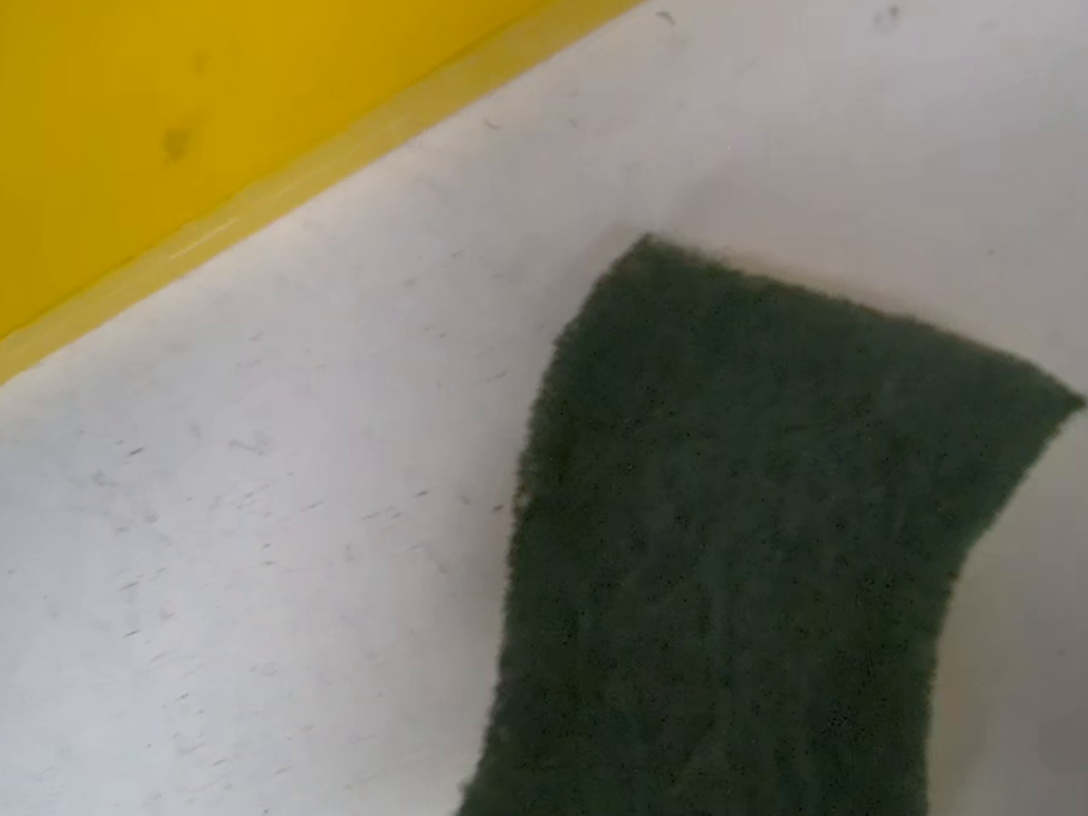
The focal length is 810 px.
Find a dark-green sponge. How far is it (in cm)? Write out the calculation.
Position in the image: (774, 457)
Edge pixels: (501, 648), (924, 781)
Size in pixels = sqrt((924 - 501)^2 + (781 - 648)^2) = 443 px
Physical size ≈ 6.4 cm
Distance from the camera = focal length * physical size / size in pixels = 810 * 6.4 / 443 = 11.7 cm
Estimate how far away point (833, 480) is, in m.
0.115
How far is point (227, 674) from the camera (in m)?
0.167
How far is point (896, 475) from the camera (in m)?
0.112
